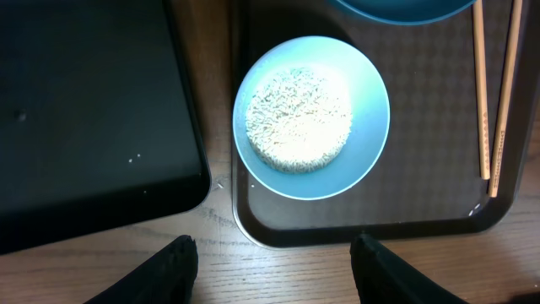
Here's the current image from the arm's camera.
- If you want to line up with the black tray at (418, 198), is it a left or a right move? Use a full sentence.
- The black tray at (418, 198) is positioned to the gripper's right.
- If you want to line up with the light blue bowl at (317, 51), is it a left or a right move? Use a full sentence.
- The light blue bowl at (317, 51) is positioned to the gripper's right.
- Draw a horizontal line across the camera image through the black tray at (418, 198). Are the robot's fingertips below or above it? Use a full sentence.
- In the camera image, the robot's fingertips are below the black tray at (418, 198).
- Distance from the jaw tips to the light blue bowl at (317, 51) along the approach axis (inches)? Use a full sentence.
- The axial distance from the jaws to the light blue bowl at (317, 51) is 6.1 inches.
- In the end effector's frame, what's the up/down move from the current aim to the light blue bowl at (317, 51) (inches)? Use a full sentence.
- According to the wrist camera, the light blue bowl at (317, 51) sits relative to the claw's center line at 1.9 inches up.
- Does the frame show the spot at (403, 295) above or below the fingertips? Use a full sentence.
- In the frame, the spot at (403, 295) is below the fingertips.
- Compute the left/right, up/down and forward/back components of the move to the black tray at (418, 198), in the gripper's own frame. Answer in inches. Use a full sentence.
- In the end effector's own frame, reaching the black tray at (418, 198) takes a move of 6.1 inches right, 3.8 inches down and 6.6 inches forward.
